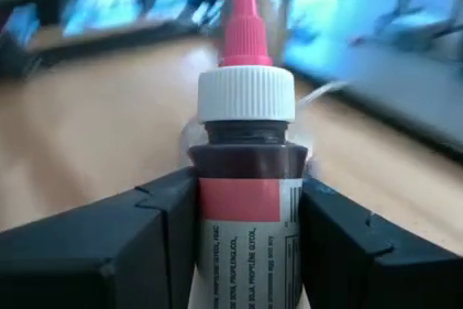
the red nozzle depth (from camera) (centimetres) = 9
